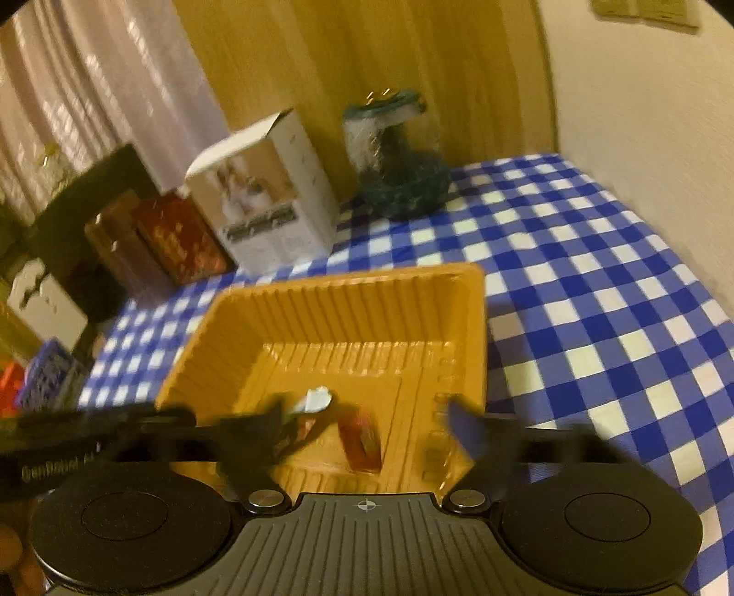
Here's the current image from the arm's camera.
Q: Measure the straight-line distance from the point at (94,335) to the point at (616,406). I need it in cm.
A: That's roughly 180 centimeters.
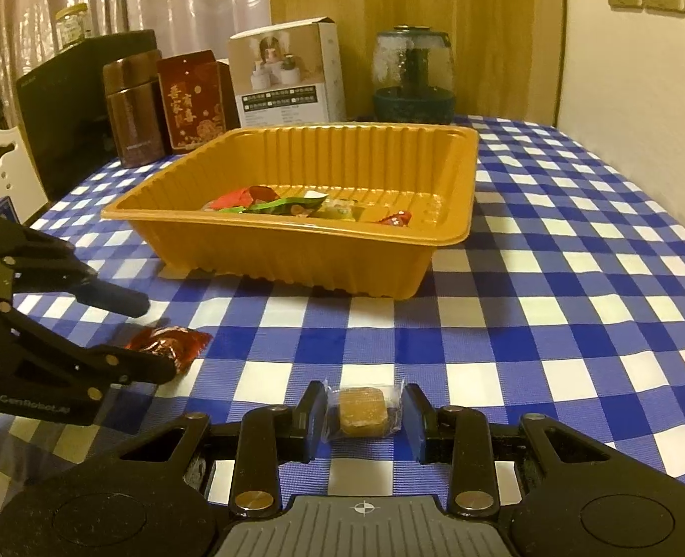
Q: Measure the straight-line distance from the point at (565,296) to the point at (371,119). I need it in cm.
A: That's roughly 49 centimeters.
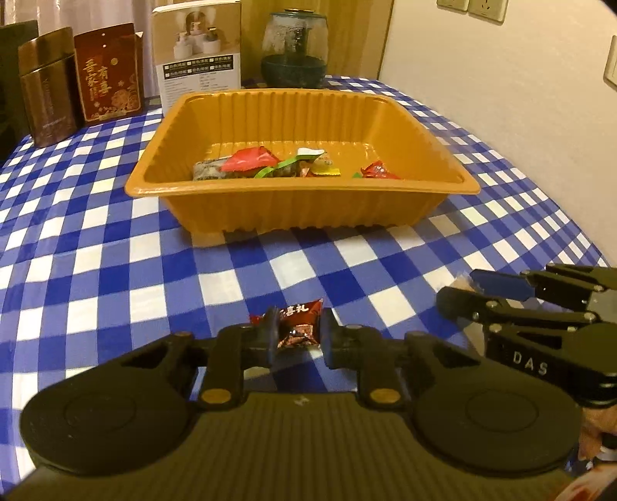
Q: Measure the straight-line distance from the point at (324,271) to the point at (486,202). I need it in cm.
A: That's roughly 25 centimeters.
